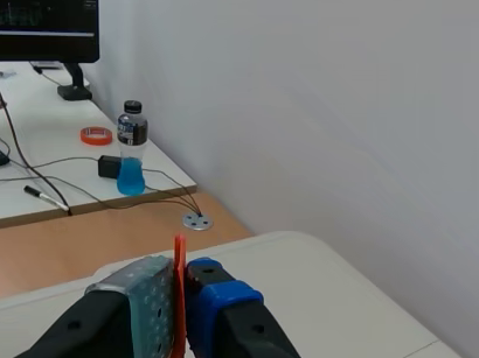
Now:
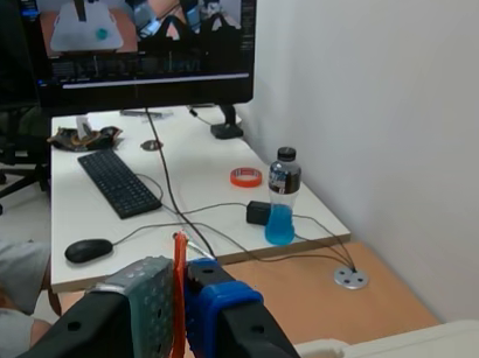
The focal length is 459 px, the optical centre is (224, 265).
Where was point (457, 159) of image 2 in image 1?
[276, 110]
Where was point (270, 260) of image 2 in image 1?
[123, 208]
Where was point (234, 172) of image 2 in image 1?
[84, 130]
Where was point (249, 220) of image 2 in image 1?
[101, 175]
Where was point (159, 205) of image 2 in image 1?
[7, 161]
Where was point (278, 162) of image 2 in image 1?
[125, 115]
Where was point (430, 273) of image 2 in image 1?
[262, 211]
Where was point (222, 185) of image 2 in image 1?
[72, 143]
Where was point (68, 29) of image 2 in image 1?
out of view
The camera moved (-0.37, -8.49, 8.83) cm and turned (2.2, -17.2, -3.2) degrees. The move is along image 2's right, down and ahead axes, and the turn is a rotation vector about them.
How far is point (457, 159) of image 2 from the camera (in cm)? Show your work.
Match in image 1: (276, 110)
Lens distortion: small
Without the rotation = (276, 110) rotated by (-2.2, 17.2, 3.2) degrees = (433, 124)
Disparity in y = 124 - 159 = -35 px
Pixels from centre = 124 - 265 = -141 px
Depth = (focal length * move down - pixels from centre * move ahead) / disparity = (459 * (-8.49) - (-141) * 8.83) / (-35) = (-3896.91 - (-1245.03)) / (-35) = -2651.88 / (-35) = 75.8 cm
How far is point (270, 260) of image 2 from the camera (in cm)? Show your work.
Match in image 1: (123, 208)
Lens distortion: small
Without the rotation = (123, 208) rotated by (-2.2, 17.2, 3.2) degrees = (265, 225)
Disparity in y = 225 - 260 = -35 px
Pixels from centre = 225 - 265 = -40 px
Depth = (focal length * move down - pixels from centre * move ahead) / disparity = (459 * (-8.49) - (-40) * 8.83) / (-35) = (-3896.91 - (-353.2)) / (-35) = -3543.71 / (-35) = 101.2 cm
